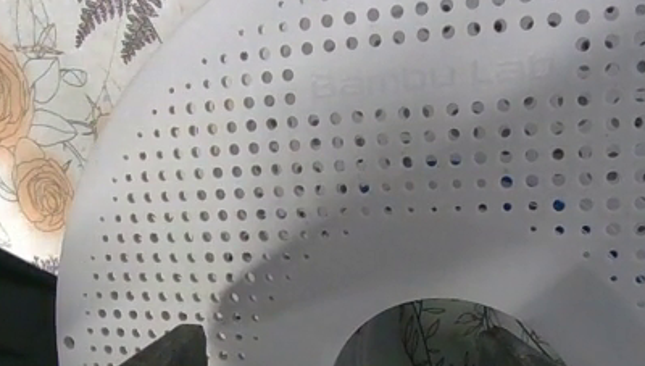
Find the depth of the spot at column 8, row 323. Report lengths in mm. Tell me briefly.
Estimated at 182mm.
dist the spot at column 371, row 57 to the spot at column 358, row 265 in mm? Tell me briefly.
41mm
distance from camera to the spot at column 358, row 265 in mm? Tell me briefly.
About 141mm.
